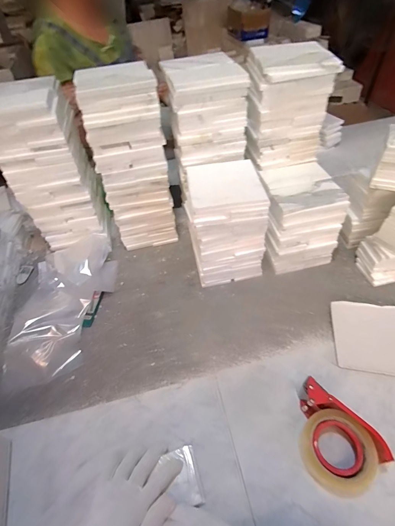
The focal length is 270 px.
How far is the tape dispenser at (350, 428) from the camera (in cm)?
42.9
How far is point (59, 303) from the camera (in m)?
0.595
